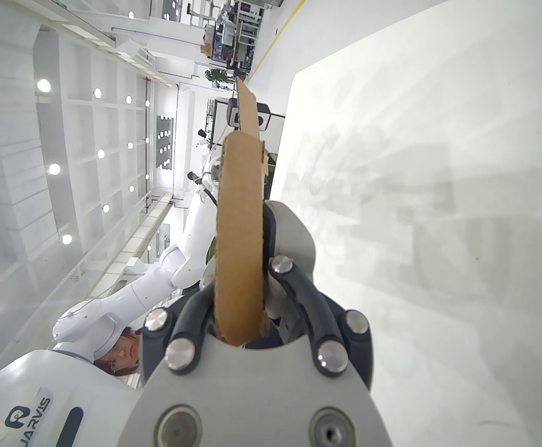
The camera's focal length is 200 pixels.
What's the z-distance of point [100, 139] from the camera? 15.3 feet.
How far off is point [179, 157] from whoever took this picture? 20.2 feet.
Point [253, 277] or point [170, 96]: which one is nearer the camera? Point [253, 277].
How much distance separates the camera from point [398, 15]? 3.1 feet.
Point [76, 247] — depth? 13.9 feet.
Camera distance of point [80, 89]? 12.8 feet.
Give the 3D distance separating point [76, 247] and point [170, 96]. 15.7 feet.
